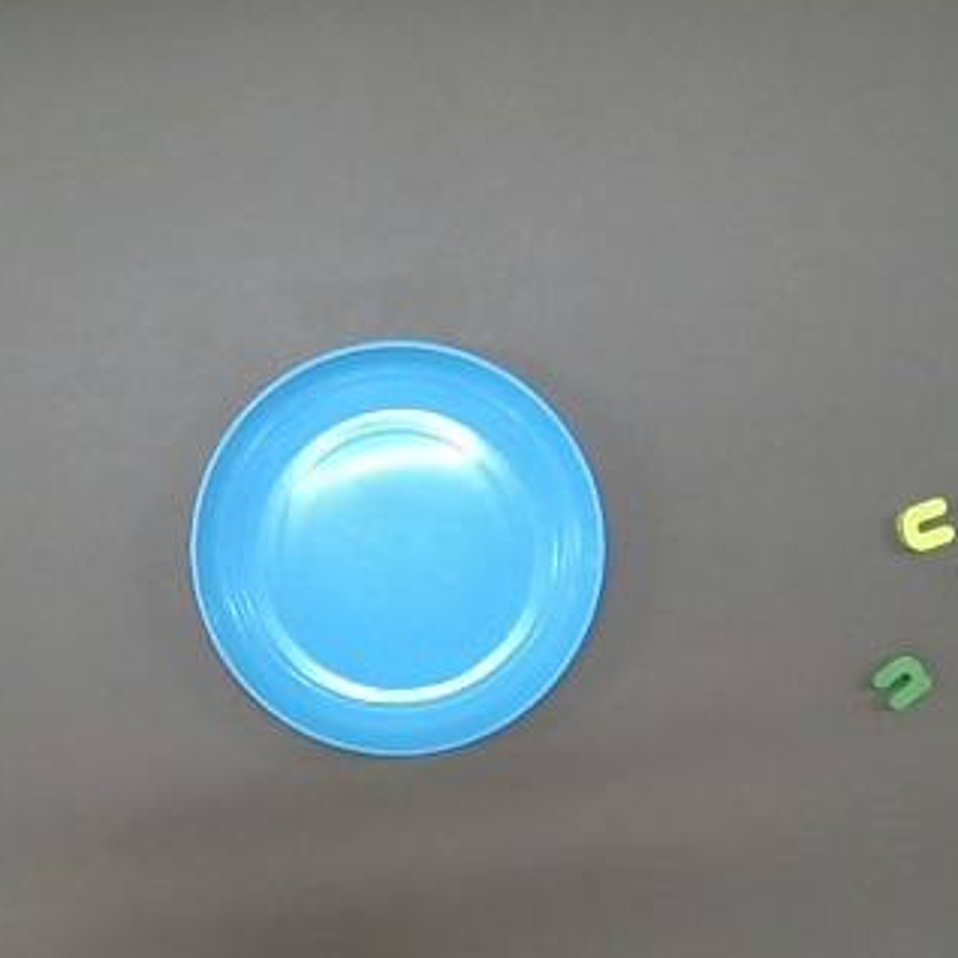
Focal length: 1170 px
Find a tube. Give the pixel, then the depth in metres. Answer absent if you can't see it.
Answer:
absent
Find the blue plate and give the pixel. Answer absent if you can't see it.
Answer:
(396,549)
